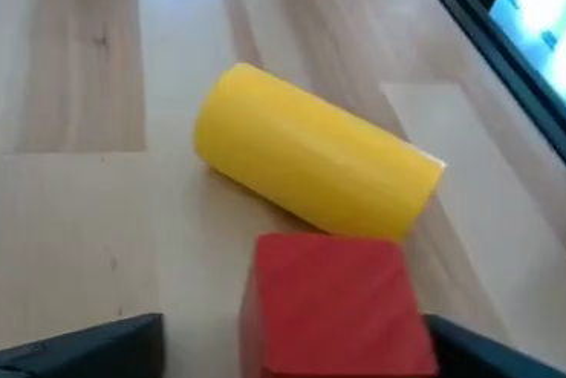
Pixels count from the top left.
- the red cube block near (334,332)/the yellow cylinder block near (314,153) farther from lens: yellow cylinder block
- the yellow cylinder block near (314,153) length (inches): 2.4
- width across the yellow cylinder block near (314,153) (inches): 1.1
